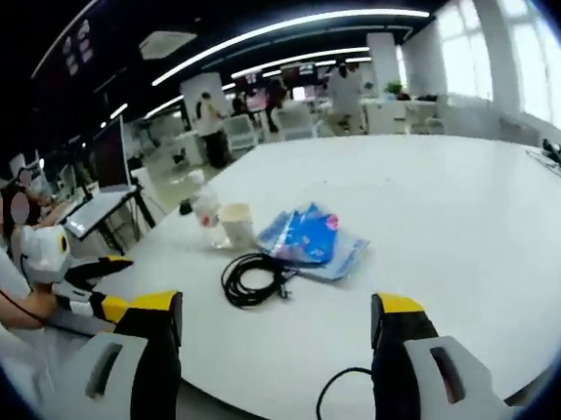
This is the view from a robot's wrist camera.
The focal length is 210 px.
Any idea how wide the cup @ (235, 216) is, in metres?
Just about 0.056 metres.
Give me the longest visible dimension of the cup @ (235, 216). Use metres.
It comes to about 0.095 metres.
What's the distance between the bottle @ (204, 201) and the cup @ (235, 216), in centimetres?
Approximately 6.8 centimetres.
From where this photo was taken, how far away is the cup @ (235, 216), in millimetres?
412 millimetres from the camera.
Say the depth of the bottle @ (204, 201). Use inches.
Around 15.8 inches.
